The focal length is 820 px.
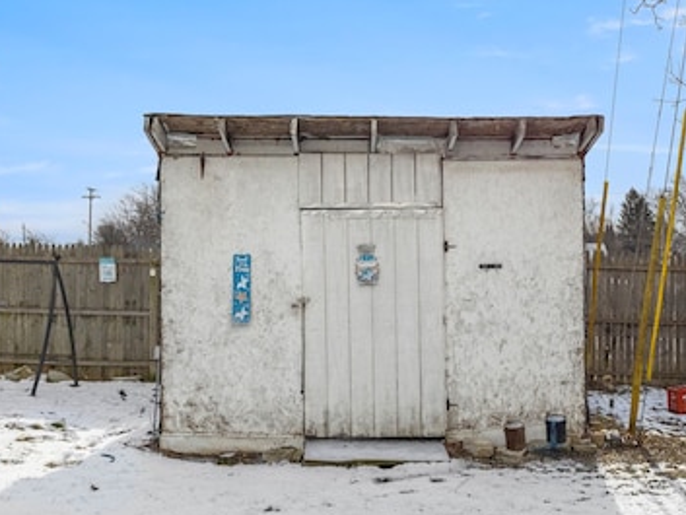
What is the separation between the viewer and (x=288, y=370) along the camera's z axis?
7.69 meters

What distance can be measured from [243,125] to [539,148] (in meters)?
2.78

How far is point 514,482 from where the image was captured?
668cm

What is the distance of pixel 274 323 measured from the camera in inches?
304

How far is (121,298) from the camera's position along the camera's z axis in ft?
39.7

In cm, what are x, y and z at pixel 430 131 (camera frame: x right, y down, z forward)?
(81, -117, 766)

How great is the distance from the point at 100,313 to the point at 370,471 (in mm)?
6343

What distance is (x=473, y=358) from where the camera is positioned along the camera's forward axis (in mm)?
7730

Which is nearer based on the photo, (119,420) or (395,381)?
(395,381)

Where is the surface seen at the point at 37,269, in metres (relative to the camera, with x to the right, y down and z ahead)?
(-4.55, 0.18, 12.32)

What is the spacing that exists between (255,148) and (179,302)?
161 cm

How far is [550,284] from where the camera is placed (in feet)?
25.4

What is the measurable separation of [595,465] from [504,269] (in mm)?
1952

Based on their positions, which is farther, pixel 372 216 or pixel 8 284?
pixel 8 284

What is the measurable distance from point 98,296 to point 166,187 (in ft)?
16.0

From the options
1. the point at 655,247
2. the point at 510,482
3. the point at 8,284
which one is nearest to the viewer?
the point at 510,482

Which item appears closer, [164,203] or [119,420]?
[164,203]

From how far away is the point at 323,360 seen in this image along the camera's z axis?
772cm

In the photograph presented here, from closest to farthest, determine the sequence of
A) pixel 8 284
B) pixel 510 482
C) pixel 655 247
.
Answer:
pixel 510 482
pixel 655 247
pixel 8 284

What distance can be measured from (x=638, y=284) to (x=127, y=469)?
296 inches

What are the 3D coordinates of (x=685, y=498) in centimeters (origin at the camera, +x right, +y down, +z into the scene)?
(261, 184, 621)

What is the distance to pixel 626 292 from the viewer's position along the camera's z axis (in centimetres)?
1148

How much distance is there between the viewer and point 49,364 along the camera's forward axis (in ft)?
40.2
